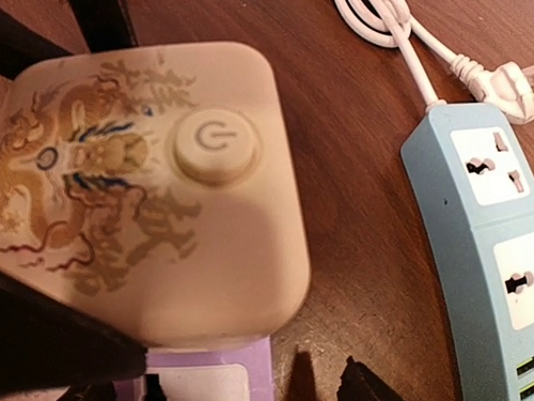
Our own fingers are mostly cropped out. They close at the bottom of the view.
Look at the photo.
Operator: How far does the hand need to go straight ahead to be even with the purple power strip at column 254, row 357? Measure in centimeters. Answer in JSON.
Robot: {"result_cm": 0.8}
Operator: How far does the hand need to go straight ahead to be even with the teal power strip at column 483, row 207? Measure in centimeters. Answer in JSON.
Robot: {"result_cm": 3.9}
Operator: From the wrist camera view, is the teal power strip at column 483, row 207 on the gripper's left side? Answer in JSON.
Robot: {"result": false}
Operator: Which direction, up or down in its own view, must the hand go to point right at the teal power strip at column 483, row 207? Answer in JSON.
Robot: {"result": "up"}
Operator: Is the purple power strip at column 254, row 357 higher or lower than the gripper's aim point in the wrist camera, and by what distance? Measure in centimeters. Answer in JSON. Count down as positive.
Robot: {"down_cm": -0.3}
